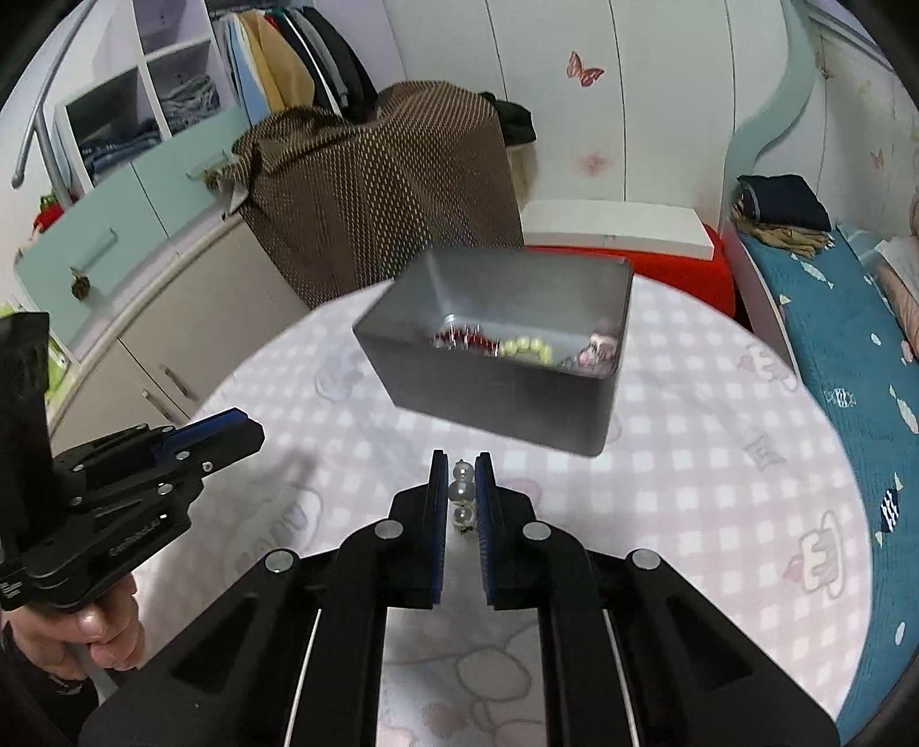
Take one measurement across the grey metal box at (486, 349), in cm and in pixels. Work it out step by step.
Actual size ≈ 11.3 cm
Opposite edges: (471, 426), (507, 248)
Apparent size = √((507 − 471)² + (426 − 248)²) = 182 px
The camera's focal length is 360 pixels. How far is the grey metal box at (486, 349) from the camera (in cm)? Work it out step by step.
Depth = focal length × actual size ÷ apparent size = 360 × 11.3 ÷ 182 = 22.4 cm
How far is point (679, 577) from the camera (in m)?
0.057
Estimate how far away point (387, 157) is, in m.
0.512
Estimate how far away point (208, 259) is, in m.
0.634
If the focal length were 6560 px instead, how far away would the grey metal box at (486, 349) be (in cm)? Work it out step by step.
Depth = focal length × actual size ÷ apparent size = 6560 × 11.3 ÷ 182 = 407.3 cm
